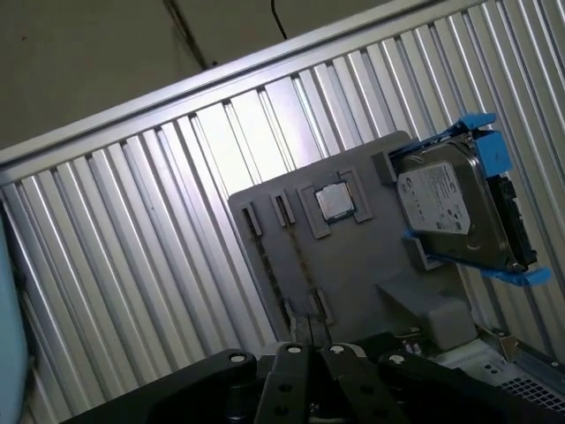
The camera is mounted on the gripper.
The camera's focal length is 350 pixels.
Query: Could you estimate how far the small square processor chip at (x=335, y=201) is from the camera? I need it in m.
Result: 0.36 m from the camera.
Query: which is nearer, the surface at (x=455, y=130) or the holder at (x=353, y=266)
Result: That would be the surface at (x=455, y=130).
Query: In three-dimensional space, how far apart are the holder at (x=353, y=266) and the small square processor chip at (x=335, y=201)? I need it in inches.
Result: Looks like 3 in.
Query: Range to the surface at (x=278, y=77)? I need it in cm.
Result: Approximately 37 cm.
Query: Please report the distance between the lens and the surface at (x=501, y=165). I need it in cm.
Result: Close to 22 cm.
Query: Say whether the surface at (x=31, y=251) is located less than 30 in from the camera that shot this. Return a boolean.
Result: True
